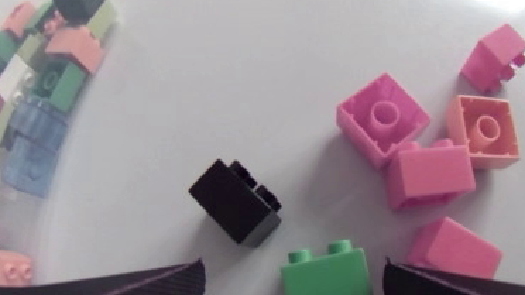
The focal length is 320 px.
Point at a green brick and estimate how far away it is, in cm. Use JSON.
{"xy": [326, 281], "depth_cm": 11.3}
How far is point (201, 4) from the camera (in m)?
0.192
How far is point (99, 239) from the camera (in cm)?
15.9
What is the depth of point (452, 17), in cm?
17.1
